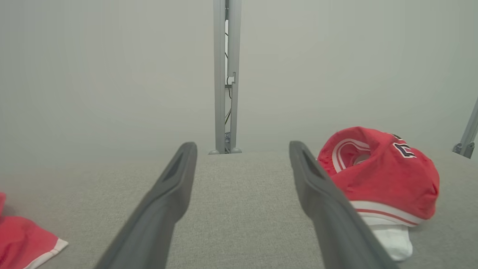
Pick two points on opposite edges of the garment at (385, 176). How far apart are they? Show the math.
Real size ≈ 14.5 cm
Opposite edges: (349, 128), (421, 222)
Size in pixels = √((421 - 349)² + (222 - 128)²) = 118 px
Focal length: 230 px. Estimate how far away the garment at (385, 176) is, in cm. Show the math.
Depth = focal length · real size / size in pixels = 230 · 14.5 / 118 = 28.3 cm
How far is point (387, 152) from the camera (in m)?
0.285
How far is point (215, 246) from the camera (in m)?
0.265
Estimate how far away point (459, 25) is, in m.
0.761
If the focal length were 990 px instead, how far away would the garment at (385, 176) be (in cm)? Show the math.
Depth = focal length · real size / size in pixels = 990 · 14.5 / 118 = 121.7 cm
